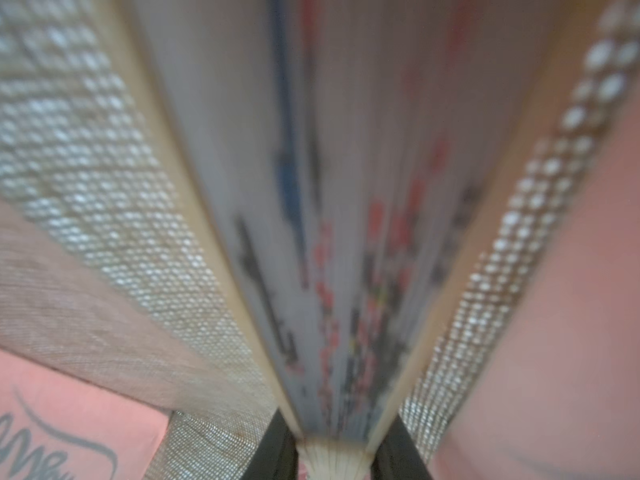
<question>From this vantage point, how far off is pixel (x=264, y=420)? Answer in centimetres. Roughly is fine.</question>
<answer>approximately 18 cm</answer>
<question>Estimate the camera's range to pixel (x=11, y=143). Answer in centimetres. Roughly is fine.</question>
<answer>approximately 5 cm</answer>
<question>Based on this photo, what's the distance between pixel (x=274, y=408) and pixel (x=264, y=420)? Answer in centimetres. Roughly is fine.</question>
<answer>approximately 2 cm</answer>
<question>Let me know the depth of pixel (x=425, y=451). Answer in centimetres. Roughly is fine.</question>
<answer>approximately 17 cm</answer>
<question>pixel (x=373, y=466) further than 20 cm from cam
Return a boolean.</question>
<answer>false</answer>
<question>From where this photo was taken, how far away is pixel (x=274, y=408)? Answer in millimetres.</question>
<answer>approximately 172 mm</answer>
